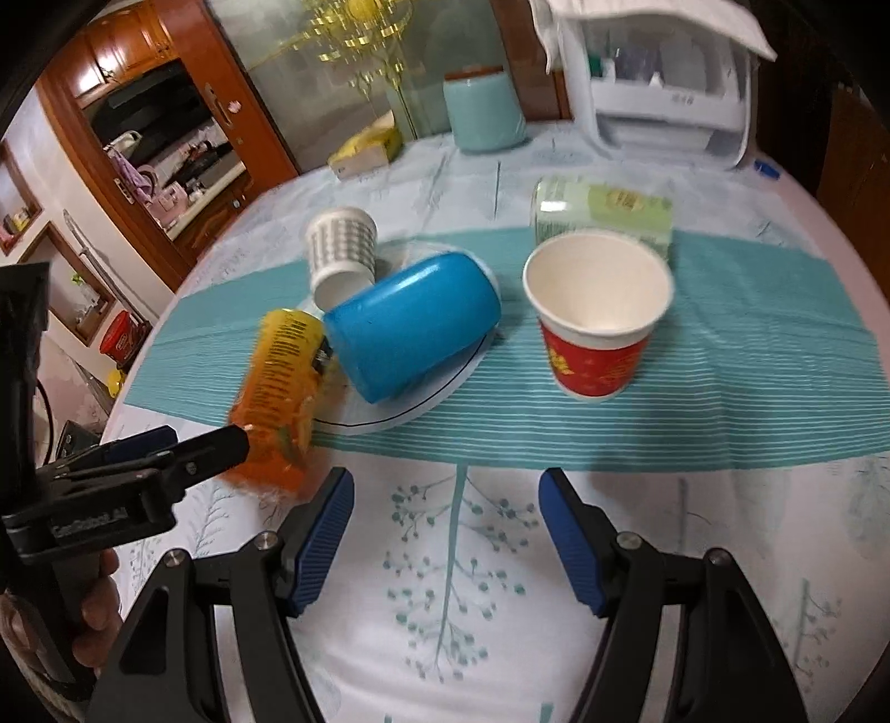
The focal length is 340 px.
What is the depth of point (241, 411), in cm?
17.8
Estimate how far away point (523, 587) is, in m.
0.14
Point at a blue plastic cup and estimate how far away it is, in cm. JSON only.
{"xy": [400, 327], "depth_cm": 19.1}
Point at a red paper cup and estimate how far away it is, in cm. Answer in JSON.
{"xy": [601, 290], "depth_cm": 15.8}
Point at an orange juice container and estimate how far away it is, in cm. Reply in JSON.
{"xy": [273, 407], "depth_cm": 18.6}
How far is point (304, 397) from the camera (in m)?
0.21
